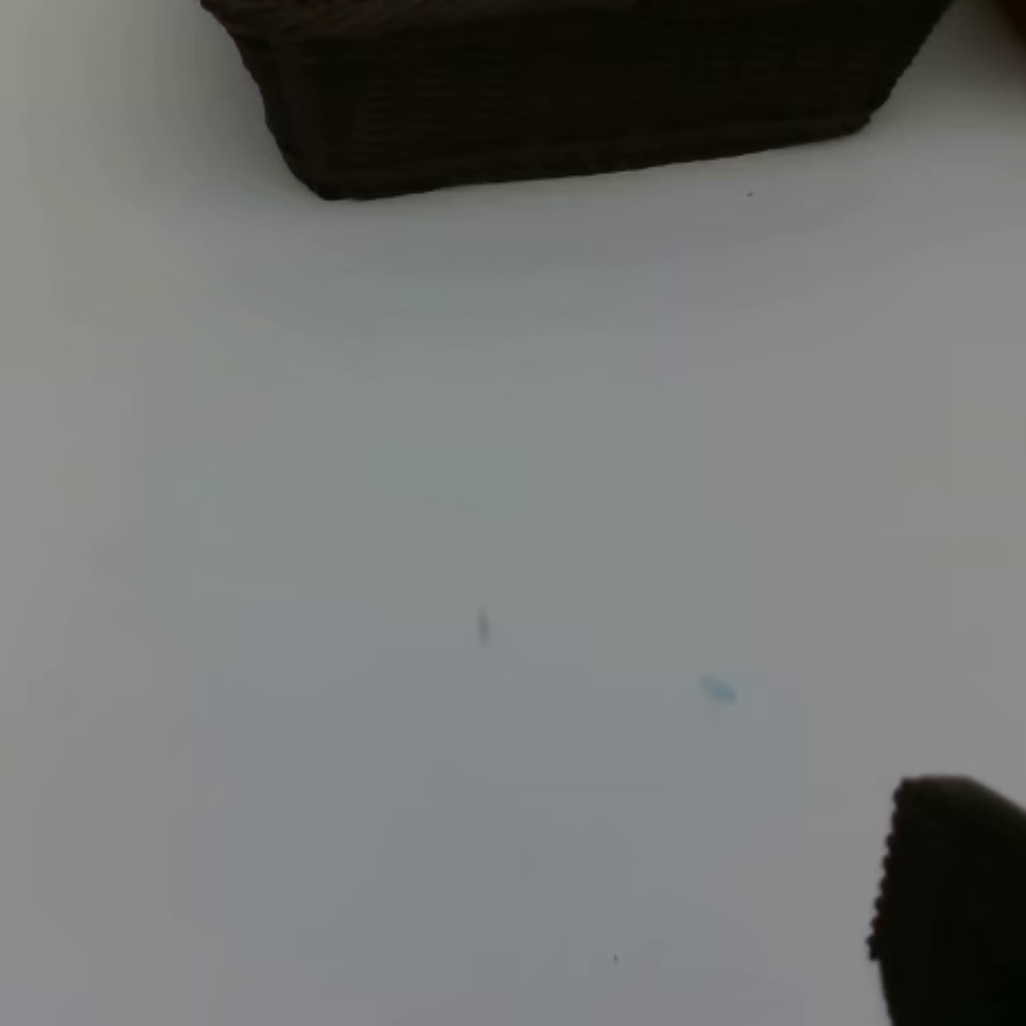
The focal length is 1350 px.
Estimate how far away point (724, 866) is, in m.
0.347
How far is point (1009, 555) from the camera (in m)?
0.401
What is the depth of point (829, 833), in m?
0.352
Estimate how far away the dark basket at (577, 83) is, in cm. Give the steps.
True size: about 21.8 cm
Opposite edges: (252, 79), (898, 79)
Apparent size = 898 - 252 = 646 px
Distance from the camera = focal length * true size / apparent size = 1350 * 21.8 / 646 = 45.6 cm
